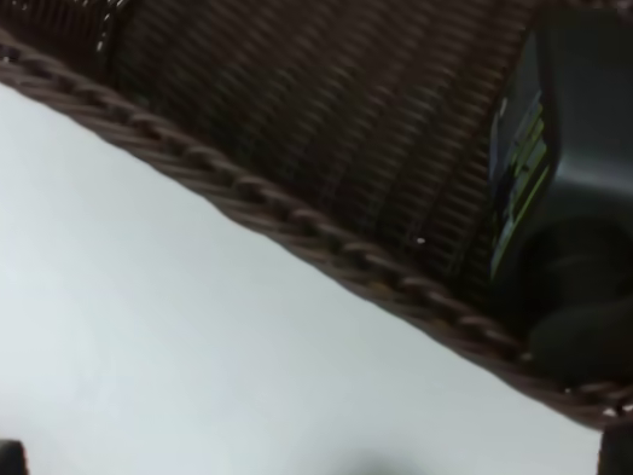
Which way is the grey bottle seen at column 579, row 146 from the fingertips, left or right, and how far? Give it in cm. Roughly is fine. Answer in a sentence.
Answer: Relative to the jaws, the side-to-side position of the grey bottle seen at column 579, row 146 is 8 cm right.
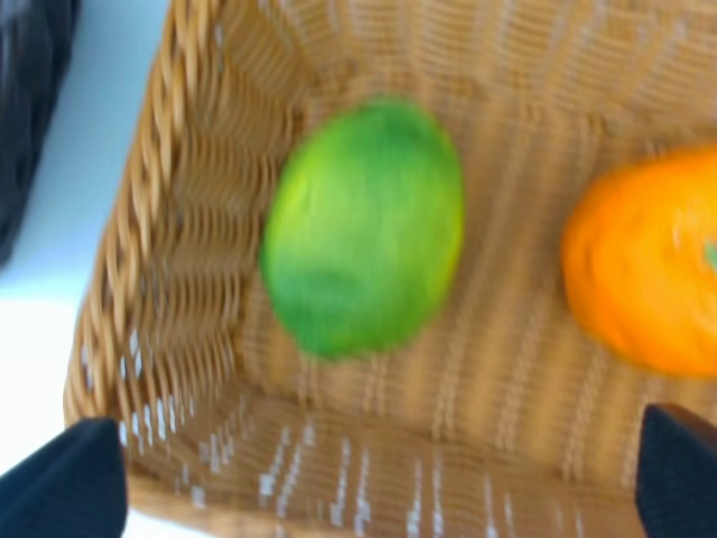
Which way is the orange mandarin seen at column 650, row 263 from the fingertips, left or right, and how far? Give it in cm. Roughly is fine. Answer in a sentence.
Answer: Relative to the jaws, the side-to-side position of the orange mandarin seen at column 650, row 263 is 8 cm right.
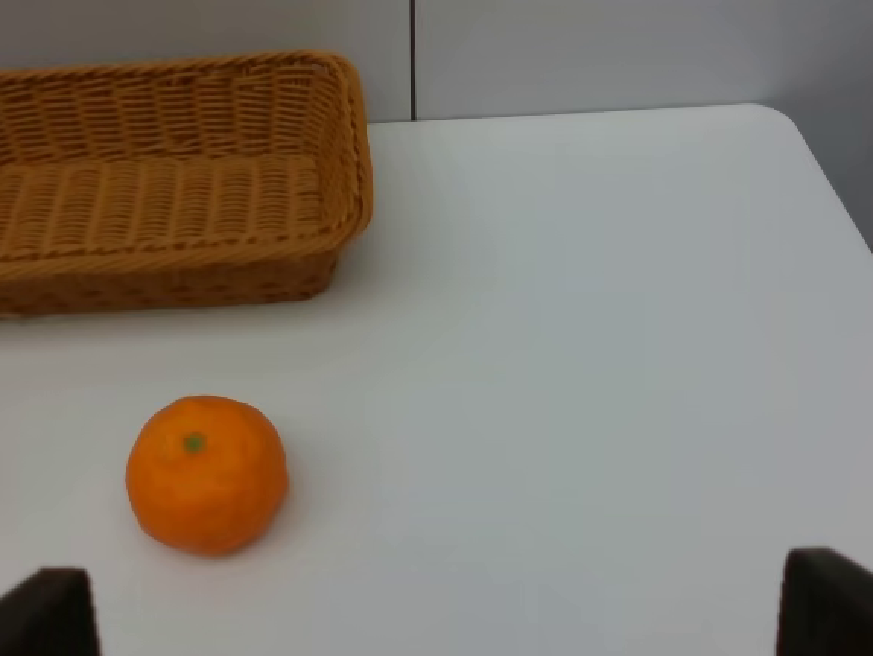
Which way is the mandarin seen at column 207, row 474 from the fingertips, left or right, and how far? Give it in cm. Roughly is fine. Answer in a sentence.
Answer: Relative to the jaws, the side-to-side position of the mandarin seen at column 207, row 474 is 9 cm left.
